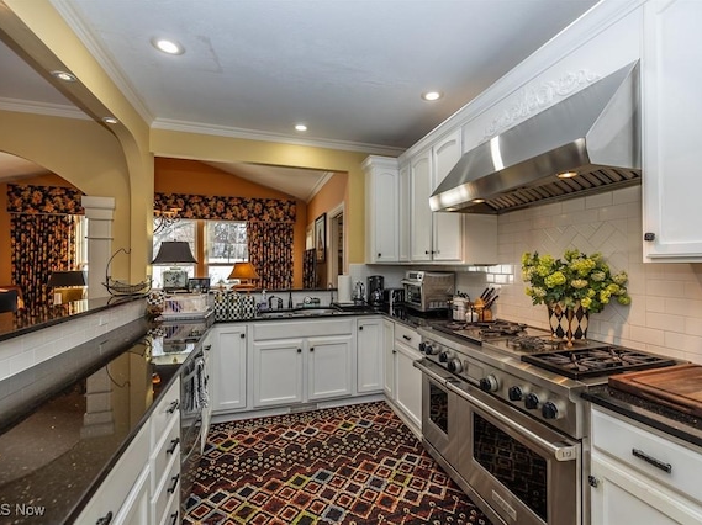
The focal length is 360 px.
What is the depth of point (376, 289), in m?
3.993
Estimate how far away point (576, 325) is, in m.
2.047
